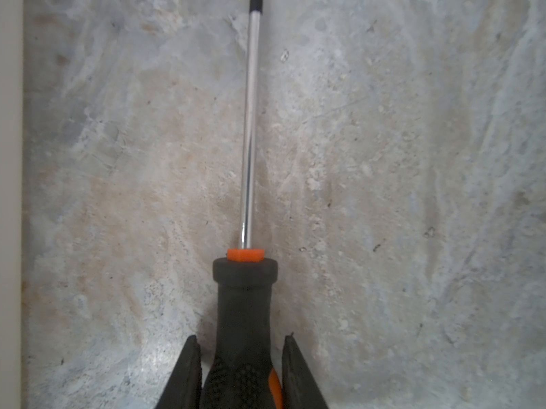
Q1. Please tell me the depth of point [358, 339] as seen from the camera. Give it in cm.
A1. 10.1 cm

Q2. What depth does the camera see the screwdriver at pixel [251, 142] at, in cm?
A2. 9.4 cm

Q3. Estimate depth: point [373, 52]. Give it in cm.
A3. 10.3 cm

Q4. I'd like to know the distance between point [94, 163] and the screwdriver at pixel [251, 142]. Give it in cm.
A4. 6.7 cm

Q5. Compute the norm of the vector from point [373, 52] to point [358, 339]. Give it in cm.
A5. 11.6 cm

